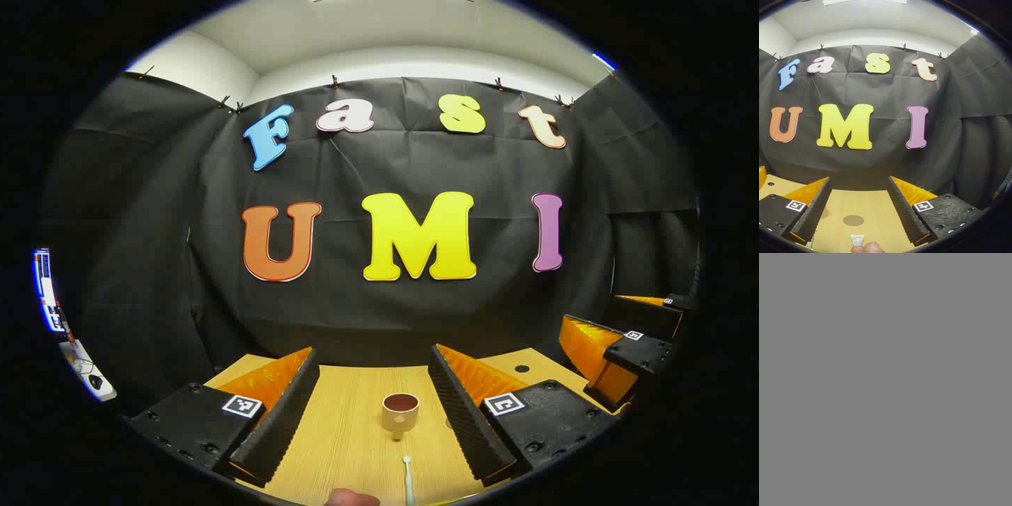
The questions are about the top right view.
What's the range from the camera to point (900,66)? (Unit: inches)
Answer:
approx. 32.2in
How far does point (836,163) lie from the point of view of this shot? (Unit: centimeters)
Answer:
approx. 58.5cm
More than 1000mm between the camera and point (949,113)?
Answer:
no
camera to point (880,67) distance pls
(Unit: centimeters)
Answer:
approx. 77.3cm
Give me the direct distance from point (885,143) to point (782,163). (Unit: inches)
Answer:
approx. 28.6in
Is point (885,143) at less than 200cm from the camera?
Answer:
yes
